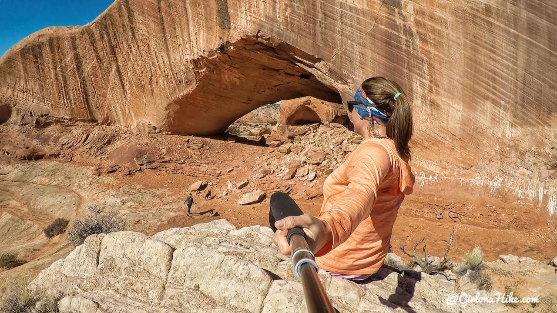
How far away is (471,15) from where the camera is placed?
5.82m

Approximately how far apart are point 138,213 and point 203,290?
7766 mm

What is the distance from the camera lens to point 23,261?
6.66m

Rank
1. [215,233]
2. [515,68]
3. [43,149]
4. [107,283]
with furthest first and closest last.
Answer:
[43,149]
[515,68]
[215,233]
[107,283]

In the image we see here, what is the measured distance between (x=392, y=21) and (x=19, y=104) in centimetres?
1422

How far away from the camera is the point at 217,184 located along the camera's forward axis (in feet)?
36.0

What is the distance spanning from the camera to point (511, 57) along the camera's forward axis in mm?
5641

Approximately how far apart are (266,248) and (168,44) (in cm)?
938

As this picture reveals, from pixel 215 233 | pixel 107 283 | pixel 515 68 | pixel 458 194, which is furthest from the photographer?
pixel 458 194

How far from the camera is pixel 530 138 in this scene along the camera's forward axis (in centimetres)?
593

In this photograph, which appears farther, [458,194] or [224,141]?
[224,141]

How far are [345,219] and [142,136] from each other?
12.8 m

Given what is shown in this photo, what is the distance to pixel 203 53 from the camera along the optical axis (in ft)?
31.4

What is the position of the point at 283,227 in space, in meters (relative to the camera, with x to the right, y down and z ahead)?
(0.02, 0.20, 0.88)

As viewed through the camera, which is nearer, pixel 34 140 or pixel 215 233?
pixel 215 233

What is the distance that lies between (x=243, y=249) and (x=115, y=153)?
11.3m

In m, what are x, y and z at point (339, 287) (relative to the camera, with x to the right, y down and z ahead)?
(0.39, 0.84, 2.03)

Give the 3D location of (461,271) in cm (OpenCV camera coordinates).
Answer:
(258, 163, 446)

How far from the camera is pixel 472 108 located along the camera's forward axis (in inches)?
247

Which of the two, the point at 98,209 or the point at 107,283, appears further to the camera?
the point at 98,209

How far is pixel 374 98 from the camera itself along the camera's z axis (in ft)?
5.33

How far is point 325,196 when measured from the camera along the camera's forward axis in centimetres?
182

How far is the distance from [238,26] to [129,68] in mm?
5523
